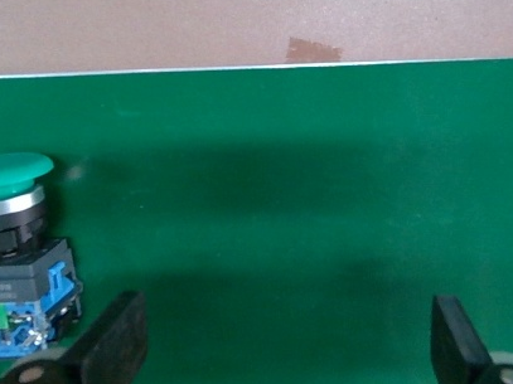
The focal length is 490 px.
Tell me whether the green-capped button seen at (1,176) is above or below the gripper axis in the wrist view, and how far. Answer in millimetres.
up by 40 millimeters
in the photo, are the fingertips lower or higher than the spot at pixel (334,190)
lower
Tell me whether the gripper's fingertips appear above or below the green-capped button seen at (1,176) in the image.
below
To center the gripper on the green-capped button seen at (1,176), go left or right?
left
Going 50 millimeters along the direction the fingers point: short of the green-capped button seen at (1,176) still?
no
